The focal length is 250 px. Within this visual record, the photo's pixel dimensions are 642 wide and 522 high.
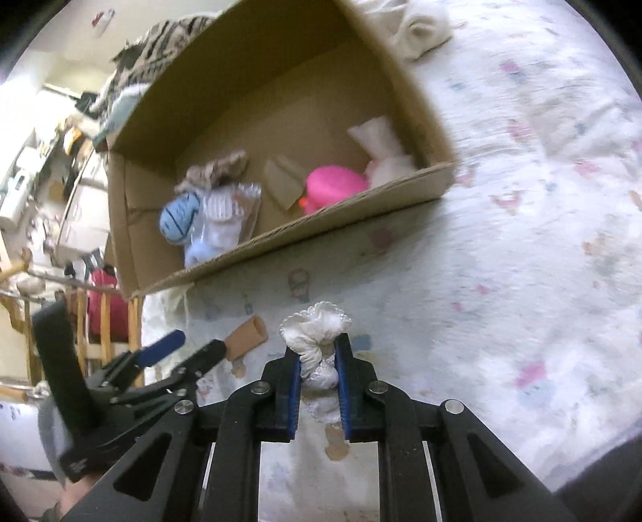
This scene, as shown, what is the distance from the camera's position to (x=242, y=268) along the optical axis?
219mm

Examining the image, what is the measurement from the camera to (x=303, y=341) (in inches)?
4.45

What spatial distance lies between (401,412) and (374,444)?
82 millimetres

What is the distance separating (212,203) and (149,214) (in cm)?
11.5

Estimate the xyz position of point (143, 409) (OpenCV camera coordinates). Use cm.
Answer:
(-11.0, 8.2, 10.9)

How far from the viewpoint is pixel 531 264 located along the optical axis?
0.09m

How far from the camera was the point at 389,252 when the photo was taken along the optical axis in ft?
0.50

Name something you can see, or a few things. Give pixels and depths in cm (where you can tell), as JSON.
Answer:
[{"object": "white frilly cloth", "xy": [316, 337], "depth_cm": 11.6}, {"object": "blue plush toy", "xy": [180, 219], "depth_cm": 20.1}, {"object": "cardboard box", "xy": [321, 224]}, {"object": "pink toy", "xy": [332, 186], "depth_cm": 15.2}]

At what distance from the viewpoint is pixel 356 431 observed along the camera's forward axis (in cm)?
6.4

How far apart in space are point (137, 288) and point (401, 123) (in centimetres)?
28.4

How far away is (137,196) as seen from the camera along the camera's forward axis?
0.710ft

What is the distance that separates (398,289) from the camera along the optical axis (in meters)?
0.14

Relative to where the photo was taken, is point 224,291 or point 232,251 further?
point 224,291

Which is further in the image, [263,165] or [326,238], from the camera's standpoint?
[263,165]

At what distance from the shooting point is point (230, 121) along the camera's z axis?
0.715ft

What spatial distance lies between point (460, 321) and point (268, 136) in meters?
0.22

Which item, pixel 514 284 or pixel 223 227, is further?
pixel 223 227

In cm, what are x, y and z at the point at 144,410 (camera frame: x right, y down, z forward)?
(-10.9, 8.2, 10.8)
